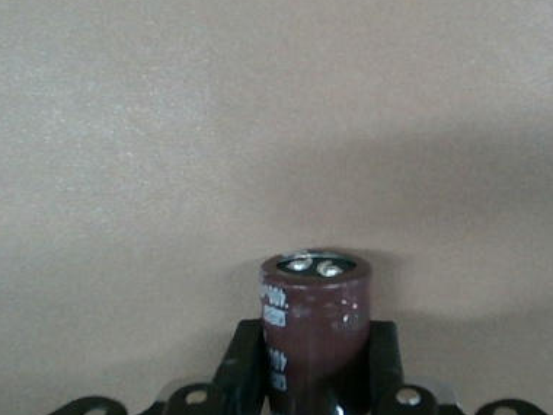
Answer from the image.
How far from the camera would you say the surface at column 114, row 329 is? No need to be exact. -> 182 mm.
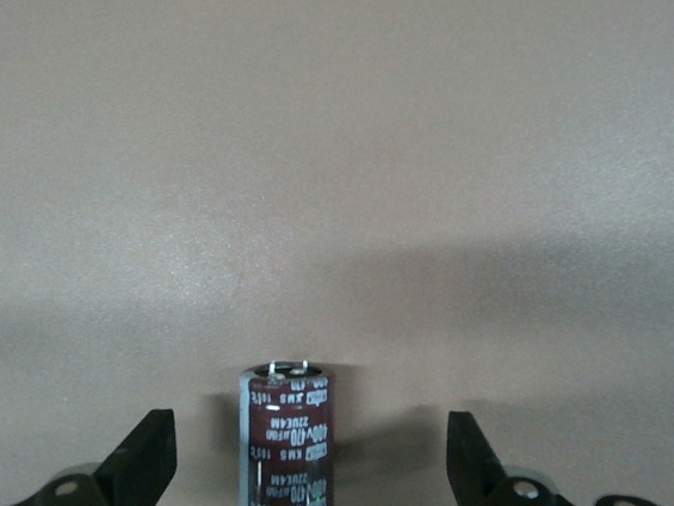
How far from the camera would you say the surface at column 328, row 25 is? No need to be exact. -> 166 mm.
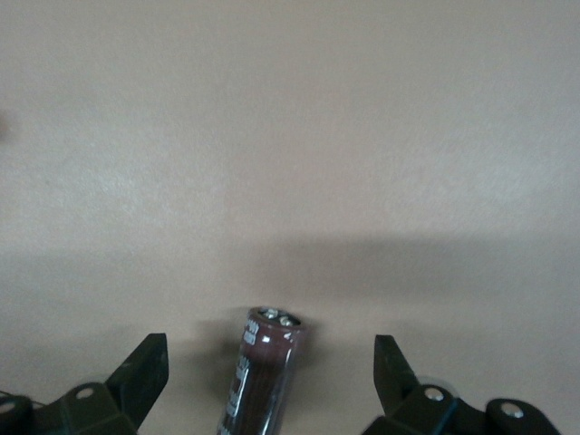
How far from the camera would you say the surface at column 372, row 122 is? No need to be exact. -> 185 mm.
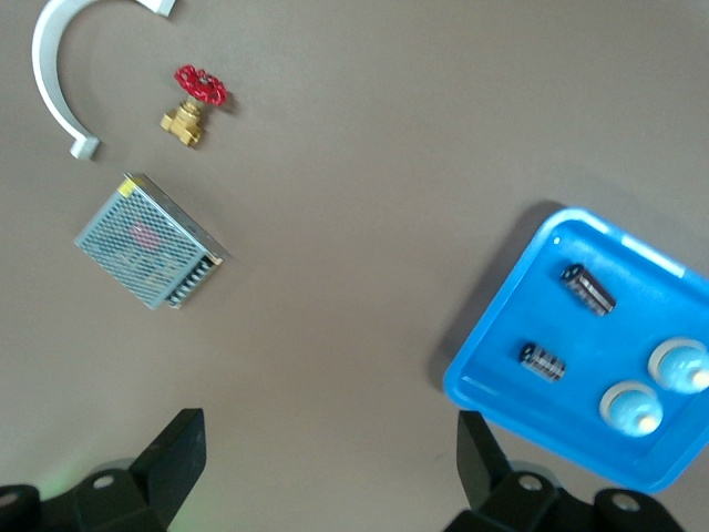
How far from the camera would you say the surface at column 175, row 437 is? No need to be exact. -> 127 mm.
